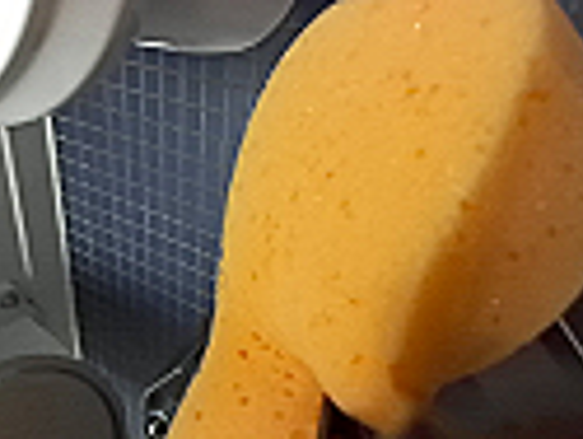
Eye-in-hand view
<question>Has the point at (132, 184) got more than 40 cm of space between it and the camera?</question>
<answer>yes</answer>
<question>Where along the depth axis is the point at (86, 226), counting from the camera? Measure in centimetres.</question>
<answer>108.7</answer>
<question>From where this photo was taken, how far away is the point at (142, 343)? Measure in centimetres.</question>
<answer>115.1</answer>
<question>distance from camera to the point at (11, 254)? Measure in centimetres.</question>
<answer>102.5</answer>
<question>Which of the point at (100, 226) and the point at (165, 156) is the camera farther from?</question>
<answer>point at (100, 226)</answer>
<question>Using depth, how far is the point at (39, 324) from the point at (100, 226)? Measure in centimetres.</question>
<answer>32.2</answer>
